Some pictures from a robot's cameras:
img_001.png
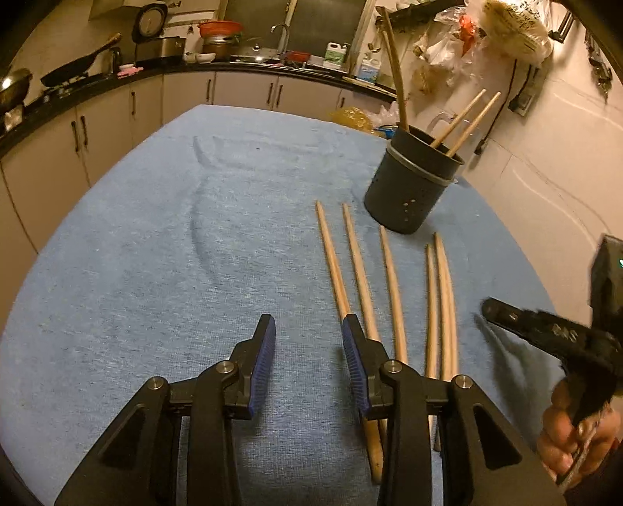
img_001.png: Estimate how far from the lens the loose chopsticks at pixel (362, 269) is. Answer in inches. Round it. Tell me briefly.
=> Its depth is about 7 inches.
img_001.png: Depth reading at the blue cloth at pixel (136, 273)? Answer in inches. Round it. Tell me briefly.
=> Around 5 inches.
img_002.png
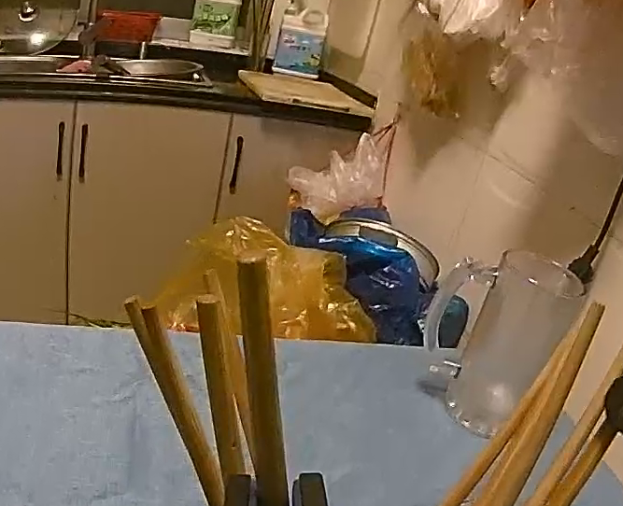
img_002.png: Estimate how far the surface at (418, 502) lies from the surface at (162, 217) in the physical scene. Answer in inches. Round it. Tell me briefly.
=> Roughly 44 inches.
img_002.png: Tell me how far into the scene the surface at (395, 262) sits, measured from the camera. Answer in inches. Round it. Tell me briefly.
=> Around 36 inches.
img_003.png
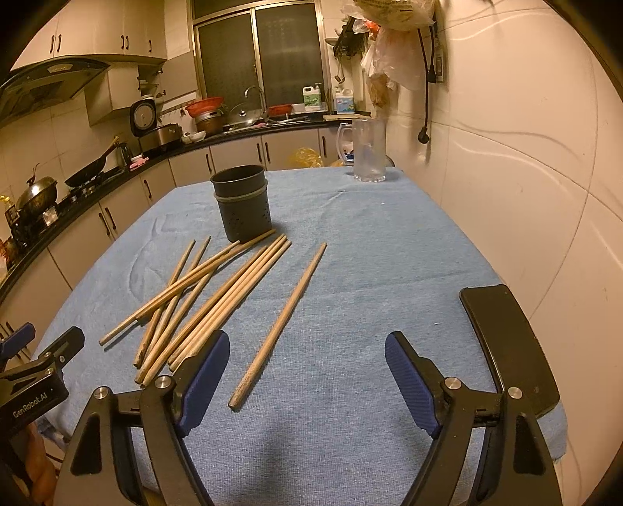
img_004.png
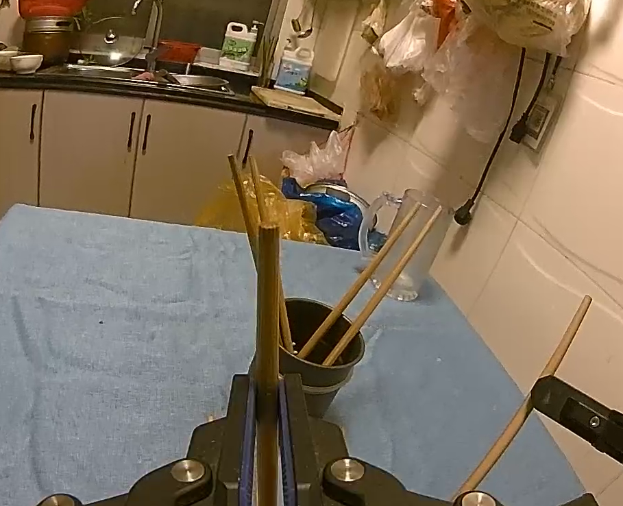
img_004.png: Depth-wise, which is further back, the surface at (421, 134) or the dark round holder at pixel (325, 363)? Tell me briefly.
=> The surface at (421, 134).
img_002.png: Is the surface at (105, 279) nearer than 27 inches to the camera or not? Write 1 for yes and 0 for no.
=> 0
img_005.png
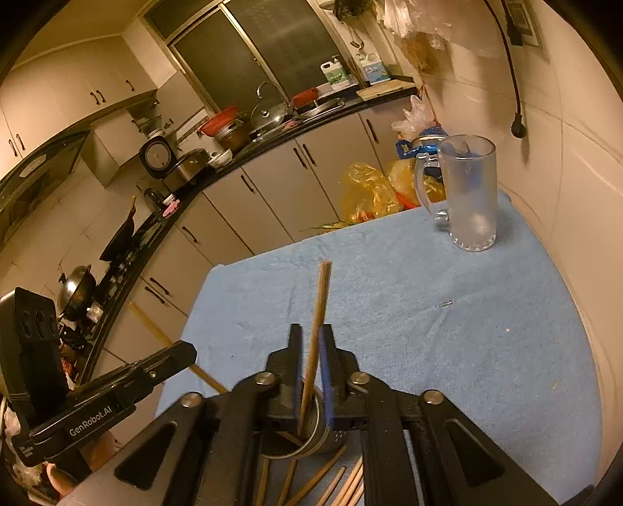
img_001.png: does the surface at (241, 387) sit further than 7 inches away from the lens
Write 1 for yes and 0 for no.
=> 0
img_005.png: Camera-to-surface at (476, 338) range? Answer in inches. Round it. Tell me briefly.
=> About 8 inches from the camera.
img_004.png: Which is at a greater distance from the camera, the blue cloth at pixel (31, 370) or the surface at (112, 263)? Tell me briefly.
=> It would be the surface at (112, 263).
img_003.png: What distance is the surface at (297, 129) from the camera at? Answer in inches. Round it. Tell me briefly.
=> I'd say 52 inches.
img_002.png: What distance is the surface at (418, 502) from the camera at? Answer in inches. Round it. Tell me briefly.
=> The camera is 15 inches from the surface at (418, 502).
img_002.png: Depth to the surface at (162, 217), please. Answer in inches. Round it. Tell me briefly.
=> The camera is 54 inches from the surface at (162, 217).
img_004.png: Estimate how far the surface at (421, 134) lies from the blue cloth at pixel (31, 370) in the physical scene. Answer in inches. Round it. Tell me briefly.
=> About 39 inches.
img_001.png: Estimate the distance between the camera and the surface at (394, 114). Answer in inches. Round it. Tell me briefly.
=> 40 inches.
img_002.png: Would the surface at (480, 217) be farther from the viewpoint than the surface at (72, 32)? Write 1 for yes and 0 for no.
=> 0
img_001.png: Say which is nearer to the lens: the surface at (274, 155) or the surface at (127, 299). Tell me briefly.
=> It looks like the surface at (127, 299) is nearer.
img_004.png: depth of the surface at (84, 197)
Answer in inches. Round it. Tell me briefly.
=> Roughly 55 inches from the viewpoint.
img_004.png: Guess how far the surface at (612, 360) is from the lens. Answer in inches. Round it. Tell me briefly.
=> It's about 19 inches away.
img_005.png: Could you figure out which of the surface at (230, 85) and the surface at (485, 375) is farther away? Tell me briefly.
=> It would be the surface at (230, 85).
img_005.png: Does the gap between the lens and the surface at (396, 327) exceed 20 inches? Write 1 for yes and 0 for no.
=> 0
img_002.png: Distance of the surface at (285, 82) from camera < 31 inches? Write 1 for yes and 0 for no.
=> 0
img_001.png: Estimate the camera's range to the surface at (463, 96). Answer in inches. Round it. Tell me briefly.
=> Its depth is about 24 inches.
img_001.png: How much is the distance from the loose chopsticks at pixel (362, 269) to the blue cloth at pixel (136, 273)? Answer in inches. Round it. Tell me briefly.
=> My estimate is 7 inches.
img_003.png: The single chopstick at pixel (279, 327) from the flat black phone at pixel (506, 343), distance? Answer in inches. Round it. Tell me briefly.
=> Somewhere around 9 inches.
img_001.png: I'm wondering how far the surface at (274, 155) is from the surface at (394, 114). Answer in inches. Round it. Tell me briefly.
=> It comes to 41 inches.
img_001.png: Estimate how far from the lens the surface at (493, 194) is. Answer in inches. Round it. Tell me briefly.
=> I'd estimate 22 inches.
